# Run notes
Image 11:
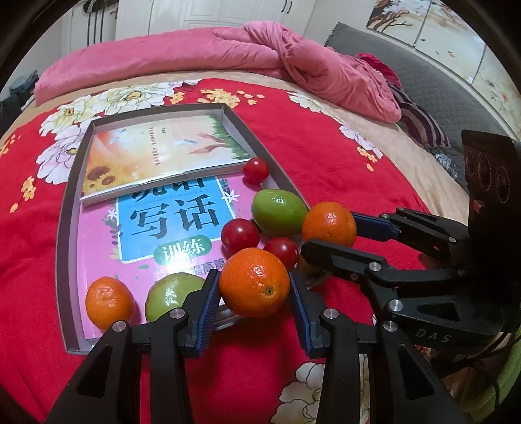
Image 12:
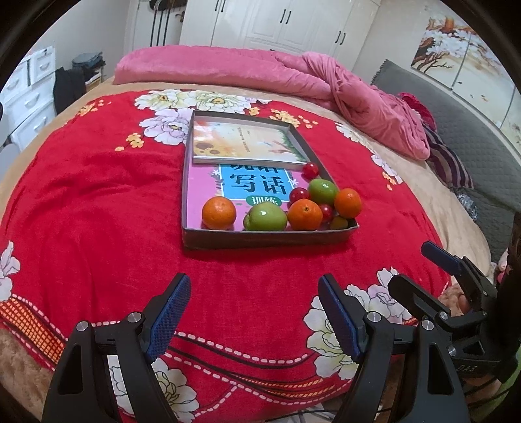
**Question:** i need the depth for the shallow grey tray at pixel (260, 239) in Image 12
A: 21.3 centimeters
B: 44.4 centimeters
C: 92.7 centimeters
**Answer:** A

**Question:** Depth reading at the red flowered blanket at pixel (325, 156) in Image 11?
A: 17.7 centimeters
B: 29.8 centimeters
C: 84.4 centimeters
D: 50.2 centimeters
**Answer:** B

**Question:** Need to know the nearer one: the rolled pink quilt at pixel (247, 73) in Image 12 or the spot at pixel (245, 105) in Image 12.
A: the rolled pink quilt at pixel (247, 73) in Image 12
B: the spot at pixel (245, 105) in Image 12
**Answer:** B

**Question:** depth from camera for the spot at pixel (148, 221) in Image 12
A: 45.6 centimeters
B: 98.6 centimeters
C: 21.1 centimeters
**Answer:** C

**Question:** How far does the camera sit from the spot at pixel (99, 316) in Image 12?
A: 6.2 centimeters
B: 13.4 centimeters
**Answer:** B

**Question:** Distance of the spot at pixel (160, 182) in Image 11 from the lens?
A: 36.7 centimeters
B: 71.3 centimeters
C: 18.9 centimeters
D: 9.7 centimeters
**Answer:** C

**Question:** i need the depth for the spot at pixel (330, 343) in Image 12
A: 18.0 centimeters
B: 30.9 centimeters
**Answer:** A

